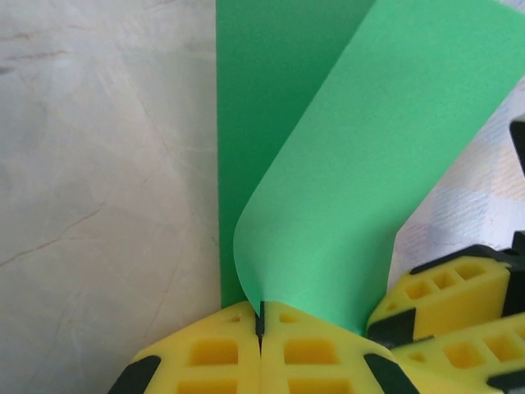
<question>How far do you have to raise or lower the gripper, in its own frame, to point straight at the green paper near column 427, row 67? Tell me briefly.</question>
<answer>Go 6.5 centimeters up.</answer>
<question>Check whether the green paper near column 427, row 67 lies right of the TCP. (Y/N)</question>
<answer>Y.</answer>
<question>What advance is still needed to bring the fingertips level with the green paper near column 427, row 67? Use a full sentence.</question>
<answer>Along where the gripper points, the separation between its tips and the green paper near column 427, row 67 is 4.9 centimeters.</answer>
